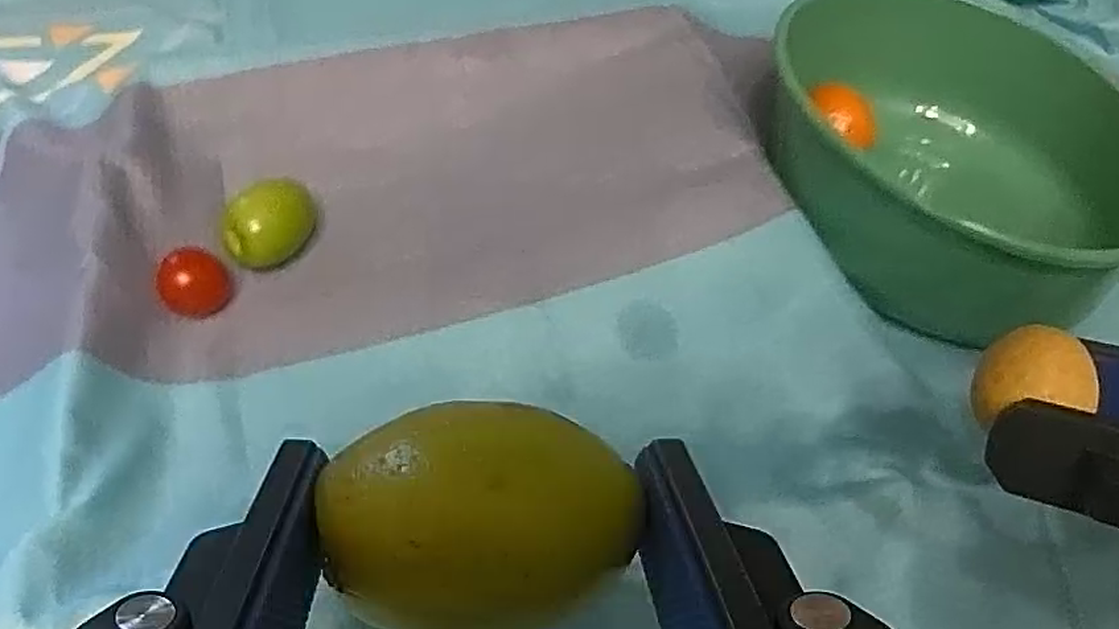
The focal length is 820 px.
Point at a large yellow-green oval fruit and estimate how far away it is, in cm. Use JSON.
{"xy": [461, 521], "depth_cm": 9.6}
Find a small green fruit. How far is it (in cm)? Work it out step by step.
Location: (270, 217)
Edge pixels: (228, 251), (311, 195)
Apparent size = √((311 − 228)² + (251 − 195)²) = 100 px
Actual size ≈ 4.1 cm
Depth = focal length × actual size / apparent size = 820 × 4.1 / 100 = 33.6 cm
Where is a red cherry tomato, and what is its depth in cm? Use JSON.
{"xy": [189, 276], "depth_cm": 29.4}
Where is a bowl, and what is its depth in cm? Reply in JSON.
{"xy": [1011, 181], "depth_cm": 37.5}
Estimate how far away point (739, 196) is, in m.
0.326
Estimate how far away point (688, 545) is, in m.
0.092
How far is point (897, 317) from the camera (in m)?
0.301
